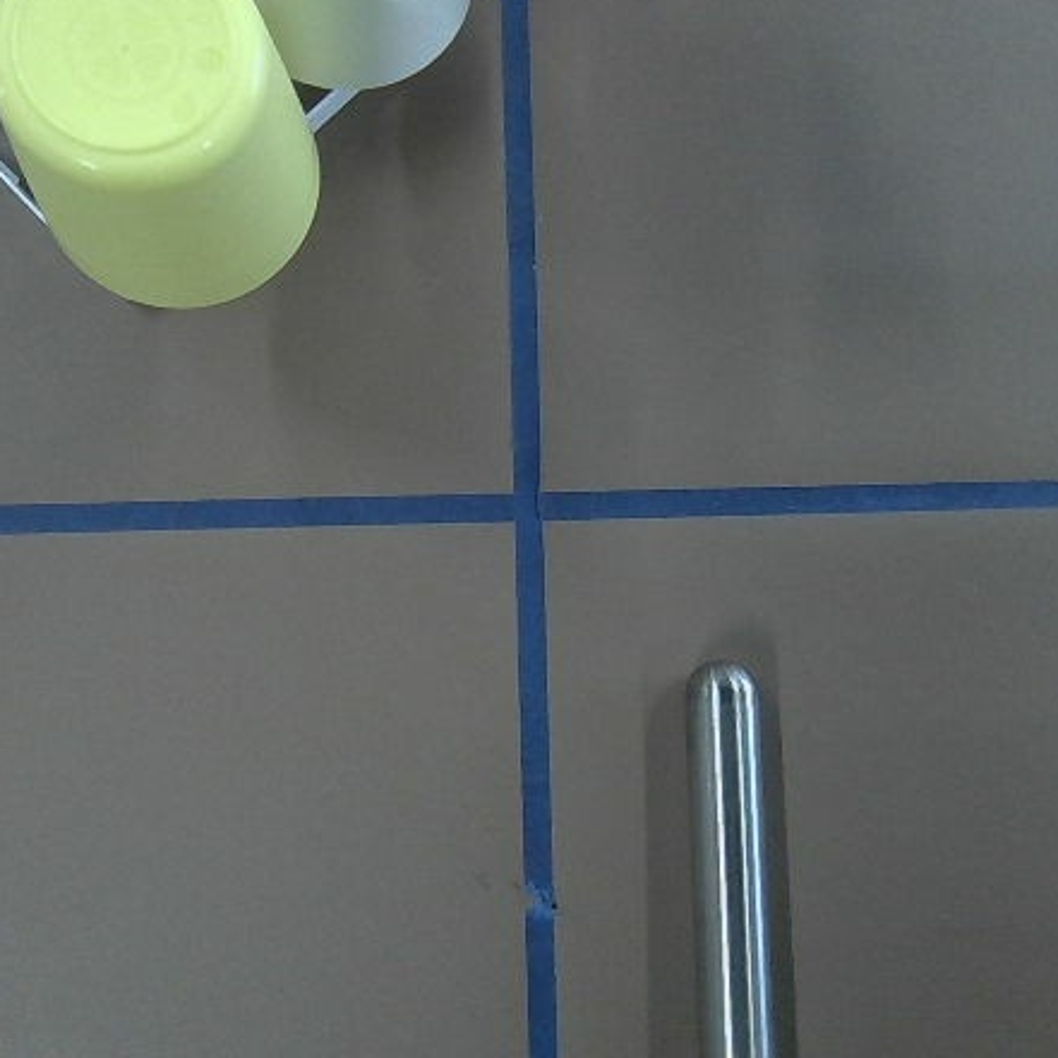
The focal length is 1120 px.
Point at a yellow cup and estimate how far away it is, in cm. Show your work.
Location: (154, 123)
Opposite edges: (22, 169), (278, 61)
Span in the image = √((278 - 22)² + (169 - 61)²) = 278 px
Actual span ≈ 5.9 cm
Distance = focal length · actual span / span in the image = 1120 · 5.9 / 278 = 23.8 cm
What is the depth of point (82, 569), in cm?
37.8
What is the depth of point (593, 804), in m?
0.385
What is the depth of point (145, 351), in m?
0.382
